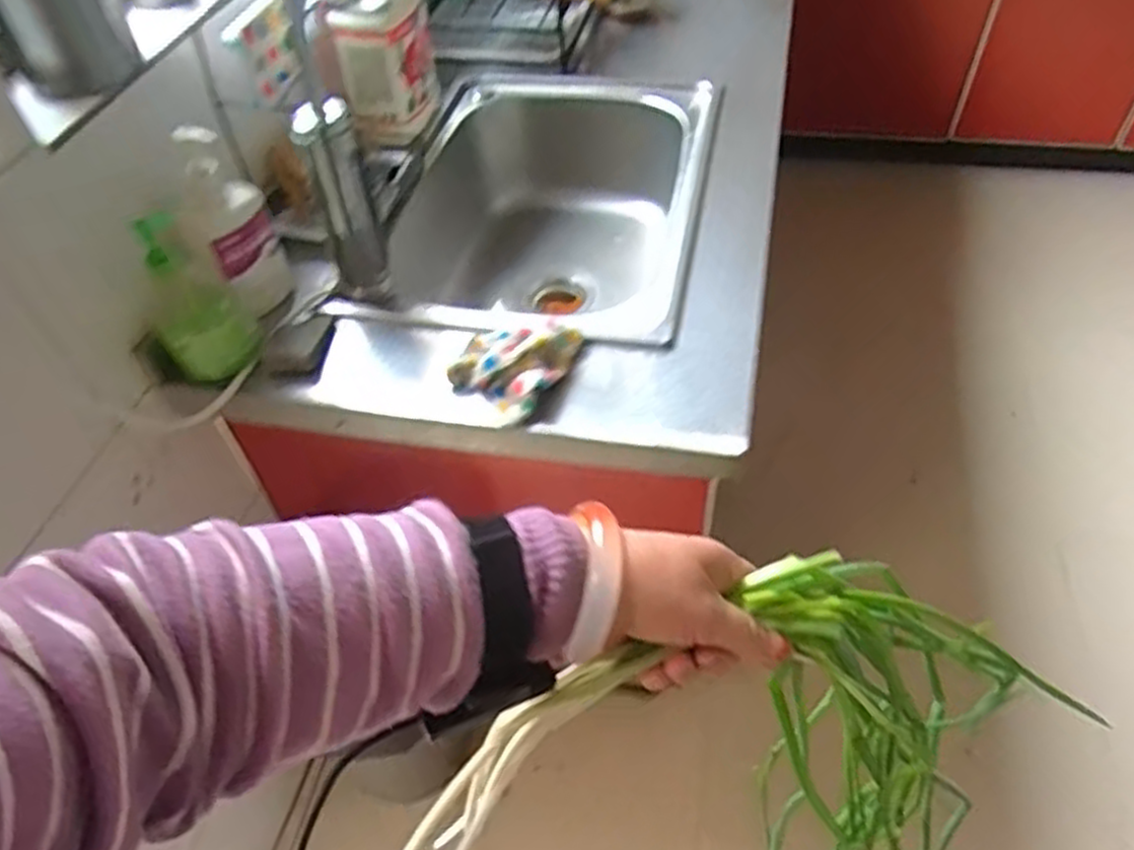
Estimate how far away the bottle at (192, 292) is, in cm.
74.6
